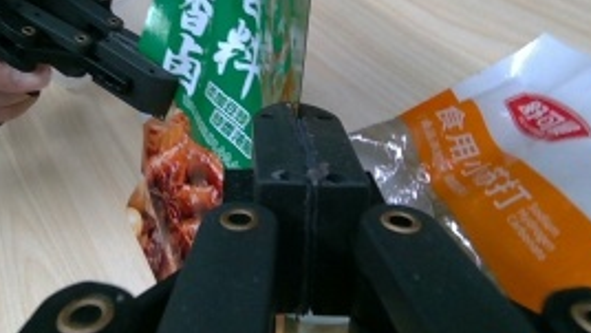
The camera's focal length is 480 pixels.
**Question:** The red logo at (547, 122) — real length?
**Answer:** approximately 1.4 inches

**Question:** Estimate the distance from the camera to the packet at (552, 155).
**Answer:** approximately 7.7 inches

